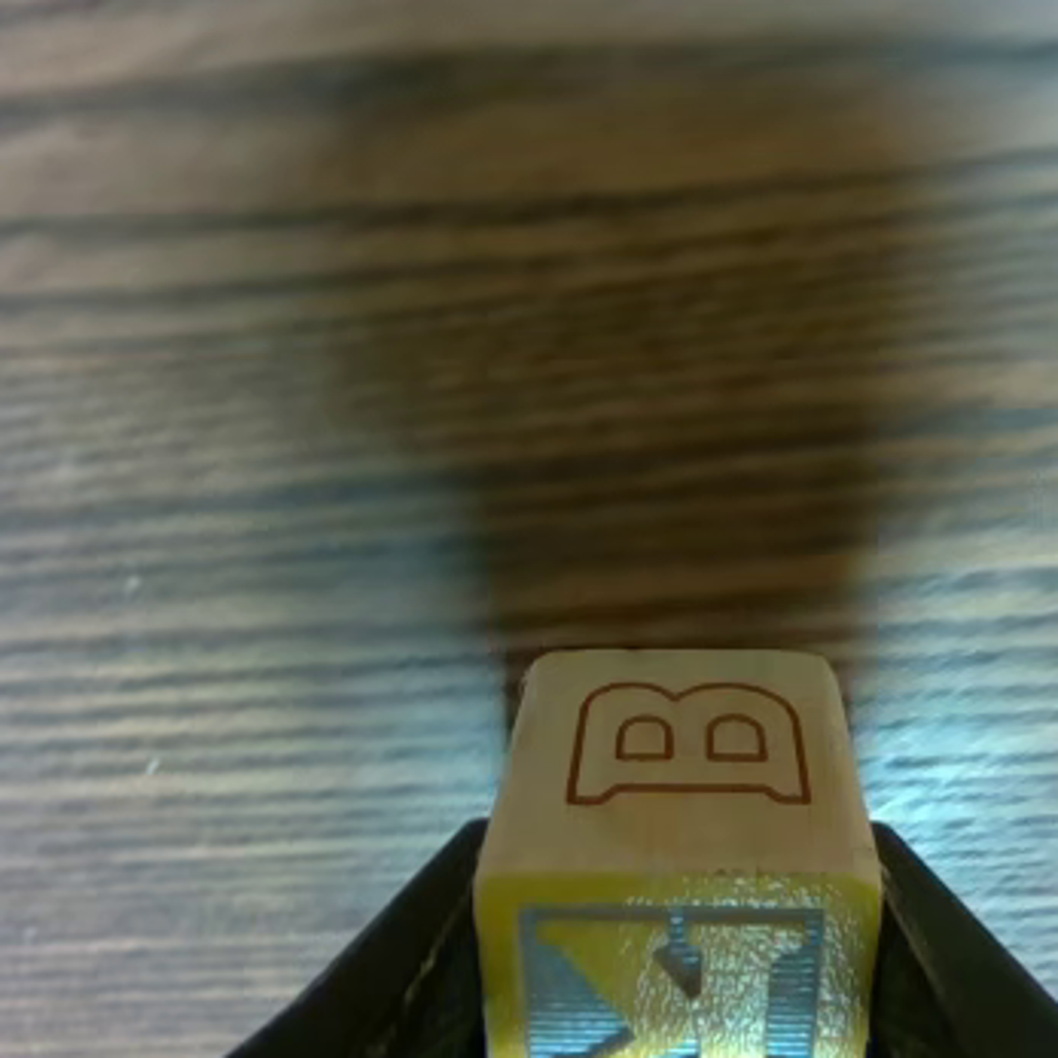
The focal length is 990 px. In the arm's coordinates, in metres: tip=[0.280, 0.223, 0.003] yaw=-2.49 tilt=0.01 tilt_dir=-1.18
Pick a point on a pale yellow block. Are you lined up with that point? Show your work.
Pale yellow block: pixel (678, 858)
Where the gripper would land: (671, 877)
Offset right in the picture ≈ 0.000 m
Offset up in the picture ≈ 0.016 m
Picture right, in the arm's axes = (cos(yaw), sin(yaw)) = (cos(-2.49), sin(-2.49)) = (-0.795, -0.606)
Picture up, in the arm's axes = (-sin(yaw), cos(yaw)) = (0.606, -0.795)
Move = offset right * picture right + offset up * picture up = 0.000 * (-0.795, -0.606) + 0.016 * (0.606, -0.795) = (0.010, -0.013) m
New position = tip + move = (0.280, 0.223) + (0.010, -0.013) = (0.290, 0.210) m
Length of the move = sqrt(0.010^2 + (-0.013)^2) = 0.016 m
Lined up (within 0.02 m)? 0.016 < 0.02, so yes
